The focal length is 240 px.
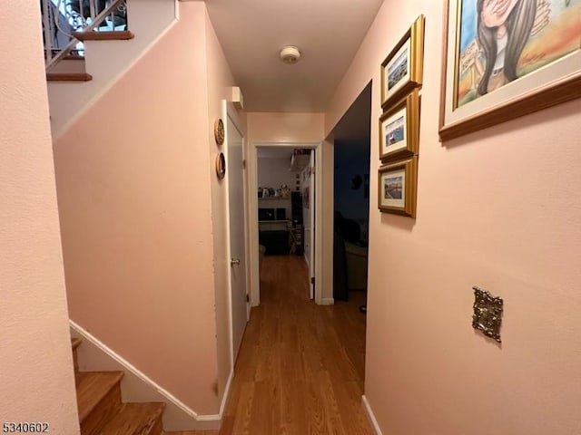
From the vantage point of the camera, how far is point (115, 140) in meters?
1.32

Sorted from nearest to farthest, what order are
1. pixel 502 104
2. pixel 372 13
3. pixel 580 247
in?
pixel 580 247 < pixel 502 104 < pixel 372 13

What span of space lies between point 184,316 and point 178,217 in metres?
0.58

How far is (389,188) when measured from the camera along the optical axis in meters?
1.21

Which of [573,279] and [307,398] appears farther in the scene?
[307,398]

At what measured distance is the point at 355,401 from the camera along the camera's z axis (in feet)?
5.63

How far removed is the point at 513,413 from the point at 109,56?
2.14 metres

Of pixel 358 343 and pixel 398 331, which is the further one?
pixel 358 343

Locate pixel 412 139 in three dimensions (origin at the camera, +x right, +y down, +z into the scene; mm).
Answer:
(501, -322, 1005)

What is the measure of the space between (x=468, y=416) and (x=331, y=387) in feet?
4.30

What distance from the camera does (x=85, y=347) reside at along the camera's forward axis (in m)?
1.43

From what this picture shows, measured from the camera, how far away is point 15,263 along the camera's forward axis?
1.62ft

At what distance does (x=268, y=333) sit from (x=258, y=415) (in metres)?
0.95

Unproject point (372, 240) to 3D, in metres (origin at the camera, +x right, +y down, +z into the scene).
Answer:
(0.49, 0.14, 1.47)

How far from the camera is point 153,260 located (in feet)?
4.55

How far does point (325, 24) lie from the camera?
1425 mm

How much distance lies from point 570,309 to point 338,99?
219 cm

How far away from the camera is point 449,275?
0.82 m

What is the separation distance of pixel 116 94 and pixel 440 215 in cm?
166

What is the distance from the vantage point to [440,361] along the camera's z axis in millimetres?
870

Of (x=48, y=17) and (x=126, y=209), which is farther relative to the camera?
(x=48, y=17)

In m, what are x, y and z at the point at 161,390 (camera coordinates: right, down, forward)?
(-0.78, 1.04, 1.47)

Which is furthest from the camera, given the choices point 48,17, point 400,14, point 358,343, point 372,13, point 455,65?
point 358,343
